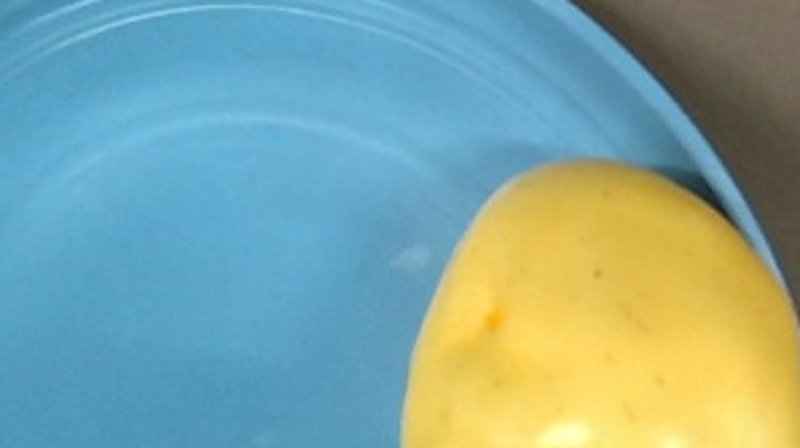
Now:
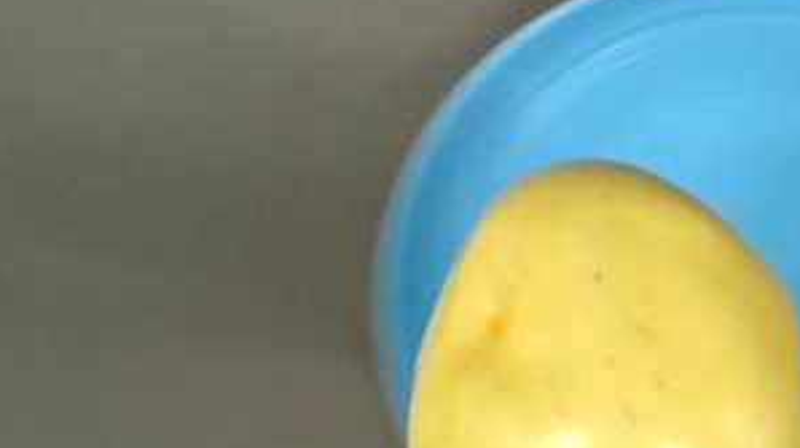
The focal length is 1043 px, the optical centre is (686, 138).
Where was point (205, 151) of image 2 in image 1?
out of view
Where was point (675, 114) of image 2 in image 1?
[123, 137]
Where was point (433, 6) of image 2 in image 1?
out of view
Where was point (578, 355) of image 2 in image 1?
moved
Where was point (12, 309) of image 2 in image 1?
out of view
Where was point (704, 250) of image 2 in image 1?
moved
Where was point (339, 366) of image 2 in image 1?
out of view
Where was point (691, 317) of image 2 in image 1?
moved
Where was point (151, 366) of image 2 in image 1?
out of view
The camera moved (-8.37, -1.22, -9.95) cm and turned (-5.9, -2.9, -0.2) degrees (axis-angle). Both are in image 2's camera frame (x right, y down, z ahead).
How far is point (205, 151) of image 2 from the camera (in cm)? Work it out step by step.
Match in image 1: out of view, so can't triangulate
Depth by eye ≈ 30.1 cm
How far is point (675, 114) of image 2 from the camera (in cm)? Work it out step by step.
Match in image 1: (123, 137)
Lens distortion: small
Without the rotation = (123, 137) rotated by (5.9, 2.9, 0.2) degrees = (187, 29)
Shift in x = 187 - 675 = -488 px
Pixels from centre = 187 - 686 = -499 px
Depth = (focal length · move right - pixels from centre · move ahead) / shift = (1043 · (-8.37) - (-499) · (-9.95)) / (-488) = (-8729.91 - 4965.05) / (-488) = -13694.96 / (-488) = 28.1 cm
